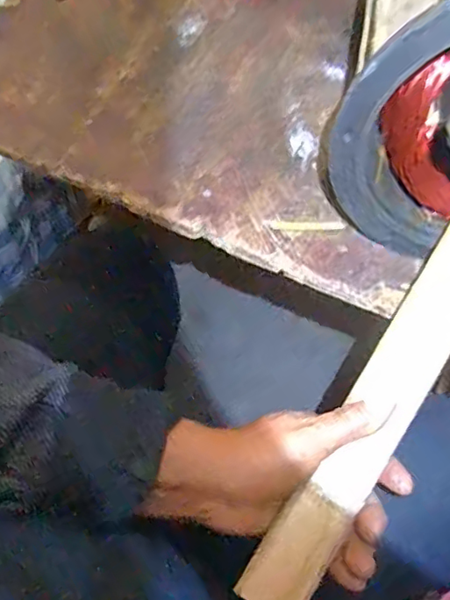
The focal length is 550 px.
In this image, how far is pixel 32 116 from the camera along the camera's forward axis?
19.01 inches

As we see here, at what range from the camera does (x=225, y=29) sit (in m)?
0.565

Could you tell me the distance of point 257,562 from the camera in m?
0.359

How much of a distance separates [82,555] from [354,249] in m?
0.299

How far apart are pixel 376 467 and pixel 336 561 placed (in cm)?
6.7

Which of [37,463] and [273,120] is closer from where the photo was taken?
[37,463]

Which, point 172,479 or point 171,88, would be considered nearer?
point 172,479

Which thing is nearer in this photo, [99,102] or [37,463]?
[37,463]

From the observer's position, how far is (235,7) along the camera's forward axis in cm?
58.5

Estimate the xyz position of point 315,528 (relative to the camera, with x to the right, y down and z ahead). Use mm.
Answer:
(60, 152, 358)

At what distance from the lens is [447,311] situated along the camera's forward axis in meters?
0.388

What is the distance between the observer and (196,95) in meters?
0.508

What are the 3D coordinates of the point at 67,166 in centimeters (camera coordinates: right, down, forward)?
(-13.4, -11.1, 47.0)

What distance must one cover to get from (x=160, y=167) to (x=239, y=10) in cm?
21.6

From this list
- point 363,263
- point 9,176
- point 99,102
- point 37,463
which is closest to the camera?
point 37,463

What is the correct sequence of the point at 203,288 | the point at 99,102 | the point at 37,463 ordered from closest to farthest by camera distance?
the point at 37,463 < the point at 99,102 < the point at 203,288

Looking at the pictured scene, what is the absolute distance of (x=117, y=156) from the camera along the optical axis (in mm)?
474

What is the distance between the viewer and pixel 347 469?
369mm

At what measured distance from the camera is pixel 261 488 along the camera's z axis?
34.0 cm

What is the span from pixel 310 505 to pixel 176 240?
2.227 ft

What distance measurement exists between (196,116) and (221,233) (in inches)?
4.77

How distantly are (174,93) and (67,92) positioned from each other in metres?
0.094

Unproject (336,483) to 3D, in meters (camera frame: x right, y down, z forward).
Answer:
(0.074, 0.124, 0.367)
